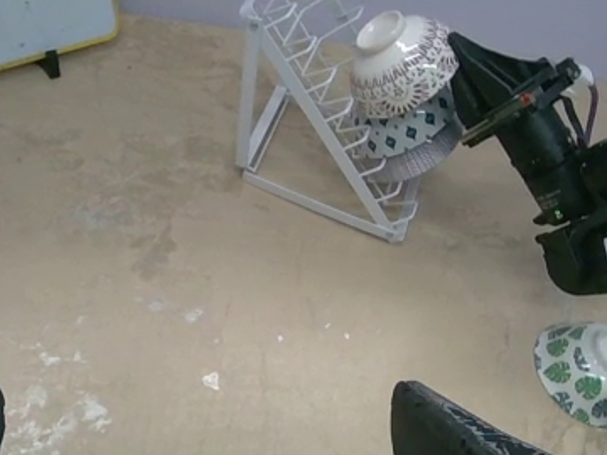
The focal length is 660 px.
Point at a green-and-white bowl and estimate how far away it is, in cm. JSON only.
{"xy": [589, 363], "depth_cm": 66.1}
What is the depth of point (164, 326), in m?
0.626
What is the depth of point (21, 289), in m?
0.614
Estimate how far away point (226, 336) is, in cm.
63.6
